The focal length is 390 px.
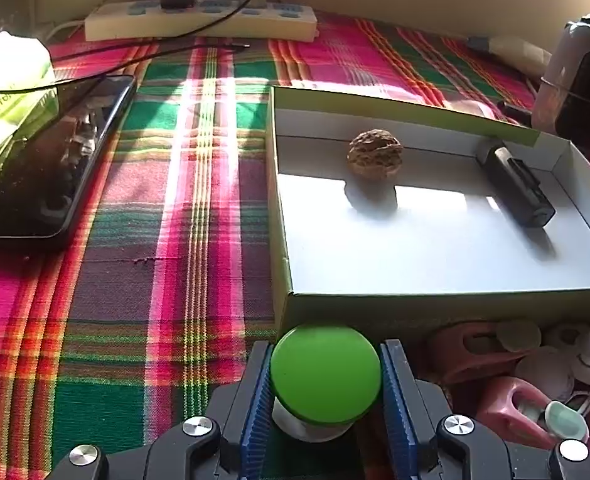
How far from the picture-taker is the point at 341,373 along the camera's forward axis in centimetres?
10.6

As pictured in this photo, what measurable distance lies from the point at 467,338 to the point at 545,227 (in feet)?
0.47

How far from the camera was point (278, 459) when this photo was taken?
11.7cm

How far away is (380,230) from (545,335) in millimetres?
101

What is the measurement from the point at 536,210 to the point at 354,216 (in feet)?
0.38

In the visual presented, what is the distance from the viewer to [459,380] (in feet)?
0.44

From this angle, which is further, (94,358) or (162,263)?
(162,263)

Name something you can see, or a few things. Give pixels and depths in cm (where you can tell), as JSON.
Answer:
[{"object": "shallow white box", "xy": [302, 285]}, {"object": "walnut", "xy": [375, 154], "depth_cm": 20.5}, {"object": "power strip", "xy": [201, 21], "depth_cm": 34.9}, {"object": "phone", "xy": [44, 169], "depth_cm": 18.3}, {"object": "green lid", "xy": [325, 374], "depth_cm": 10.5}]

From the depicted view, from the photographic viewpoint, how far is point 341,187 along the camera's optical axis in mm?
212

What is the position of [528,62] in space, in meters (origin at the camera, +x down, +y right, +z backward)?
(-0.258, 0.325, -0.436)

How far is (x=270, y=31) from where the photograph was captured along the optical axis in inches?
14.34

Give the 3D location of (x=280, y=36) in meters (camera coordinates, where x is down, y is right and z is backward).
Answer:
(-0.215, -0.019, -0.370)

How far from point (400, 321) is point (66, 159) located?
0.19 metres

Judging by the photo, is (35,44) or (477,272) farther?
(35,44)

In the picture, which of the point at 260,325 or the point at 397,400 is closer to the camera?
the point at 397,400

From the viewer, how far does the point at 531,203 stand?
20.5 cm

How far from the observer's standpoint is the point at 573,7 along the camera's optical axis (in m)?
0.46

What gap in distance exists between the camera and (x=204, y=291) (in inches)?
6.22
